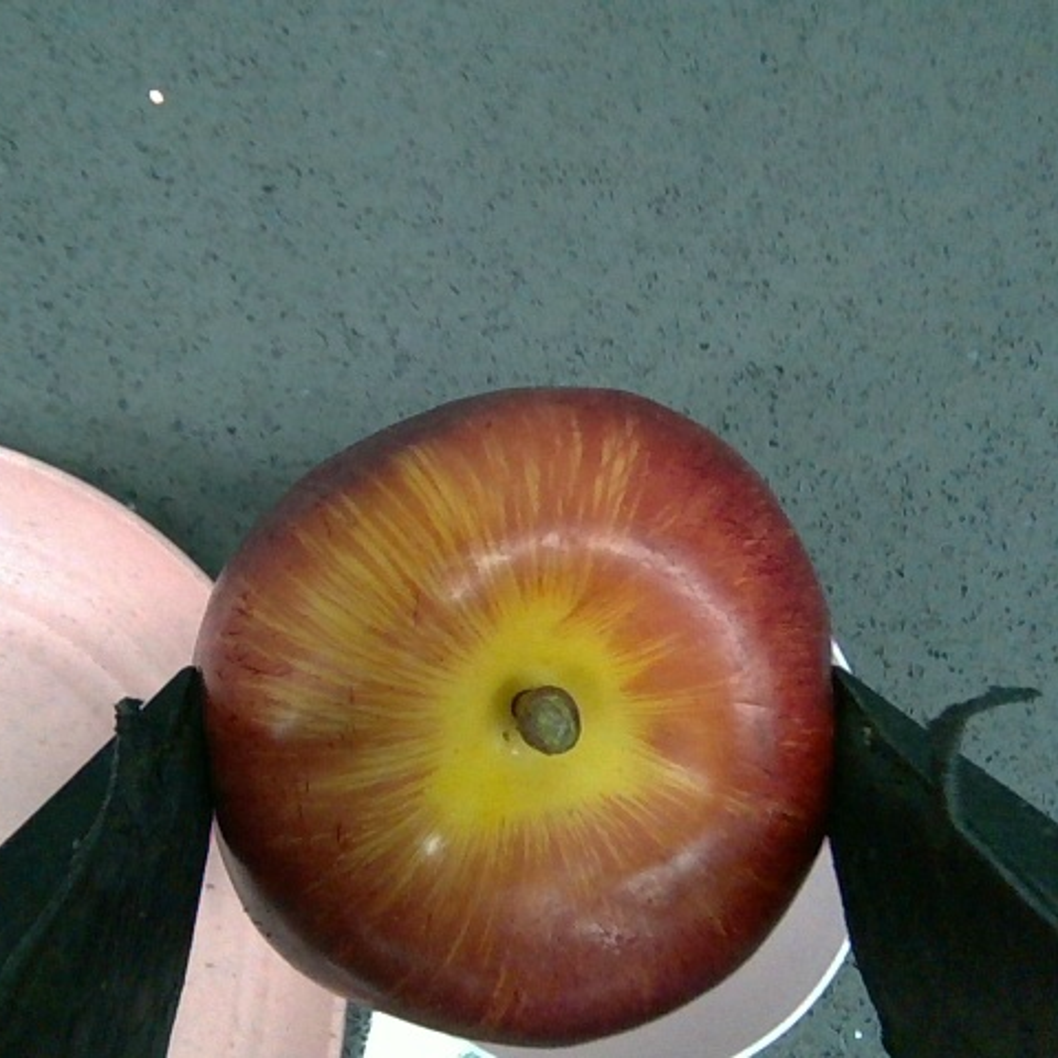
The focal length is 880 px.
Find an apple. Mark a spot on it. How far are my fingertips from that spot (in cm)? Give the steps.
Where the fingertips would meet: pixel (513, 702), depth ≈ 10.2 cm
Apple: pixel (510, 655), depth ≈ 8.8 cm
Forward = object depth − fingertip depth = 8.8 − 10.2 = -1.4 cm
Right of the fingertips ≈ -0.2 cm
Down from the fingertips ≈ -0.7 cm
Distance = √(forward² + right² + down²) = √((-1.4)² + (-0.2)² + (-0.7)²) = 1.6 cm
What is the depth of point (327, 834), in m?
0.087
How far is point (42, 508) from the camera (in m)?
0.201
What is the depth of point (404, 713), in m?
0.087
